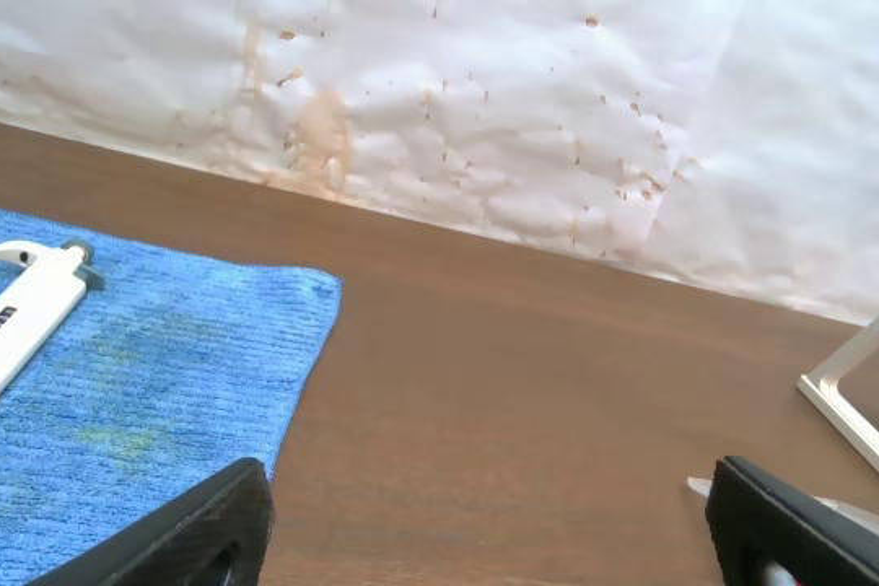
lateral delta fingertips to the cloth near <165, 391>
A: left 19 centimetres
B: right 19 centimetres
A
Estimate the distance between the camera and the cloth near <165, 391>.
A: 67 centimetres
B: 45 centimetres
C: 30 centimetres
C
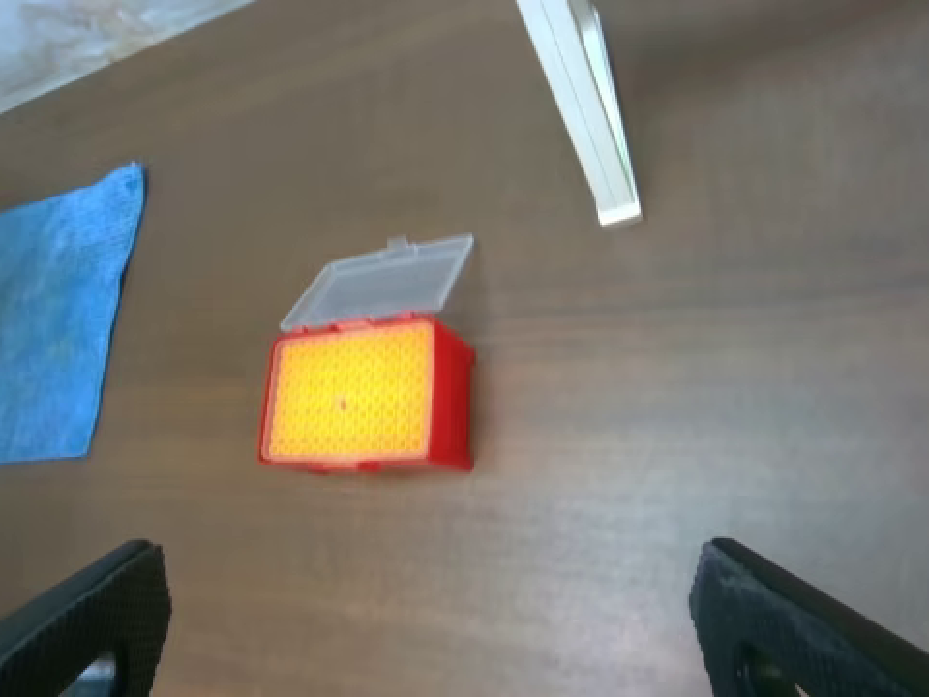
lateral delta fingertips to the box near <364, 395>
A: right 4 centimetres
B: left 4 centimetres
B
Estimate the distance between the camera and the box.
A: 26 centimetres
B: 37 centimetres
B
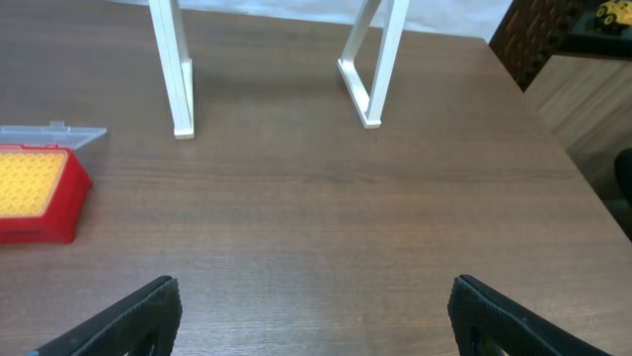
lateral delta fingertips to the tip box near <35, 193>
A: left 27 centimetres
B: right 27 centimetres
A
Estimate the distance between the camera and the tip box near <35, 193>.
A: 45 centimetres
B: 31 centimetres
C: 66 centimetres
B
